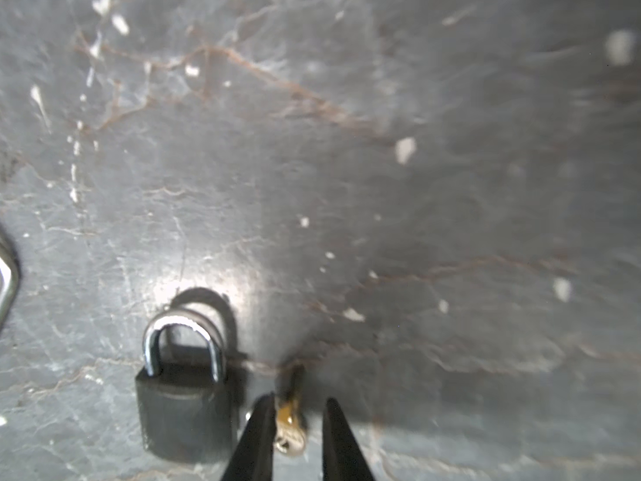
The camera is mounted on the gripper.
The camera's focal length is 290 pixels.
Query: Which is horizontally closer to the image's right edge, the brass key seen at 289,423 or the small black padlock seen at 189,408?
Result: The brass key.
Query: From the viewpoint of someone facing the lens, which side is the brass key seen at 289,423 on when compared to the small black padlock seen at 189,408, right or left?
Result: Left.
